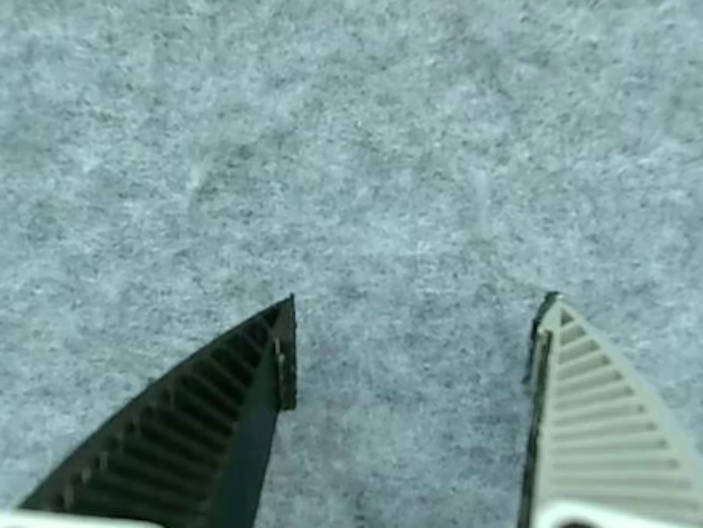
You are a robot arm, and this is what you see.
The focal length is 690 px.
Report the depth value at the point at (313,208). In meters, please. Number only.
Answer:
0.130
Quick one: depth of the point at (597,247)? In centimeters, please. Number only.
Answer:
13.4
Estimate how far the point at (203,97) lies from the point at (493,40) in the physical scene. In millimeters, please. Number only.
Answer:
52
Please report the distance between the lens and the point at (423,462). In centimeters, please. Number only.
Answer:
15.1
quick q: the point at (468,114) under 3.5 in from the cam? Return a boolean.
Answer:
false
